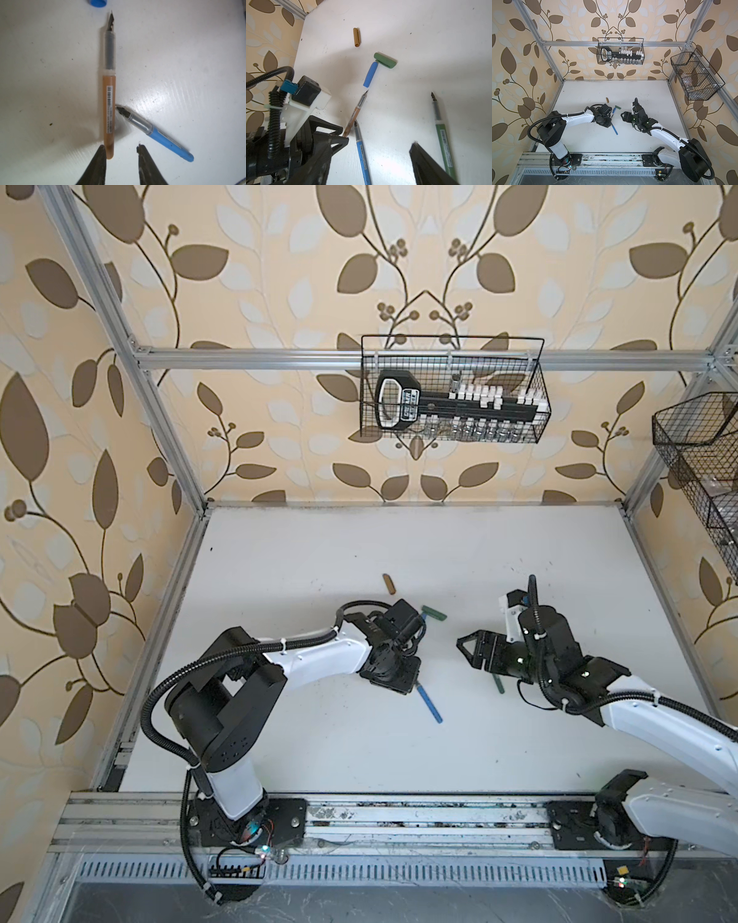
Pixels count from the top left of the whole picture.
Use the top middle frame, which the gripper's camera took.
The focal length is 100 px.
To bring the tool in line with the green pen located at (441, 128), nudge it right.
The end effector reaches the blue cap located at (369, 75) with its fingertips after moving 0.0 cm to the right, 0.9 cm up and 16.5 cm forward.
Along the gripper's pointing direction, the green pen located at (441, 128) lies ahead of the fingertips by 4.5 cm.
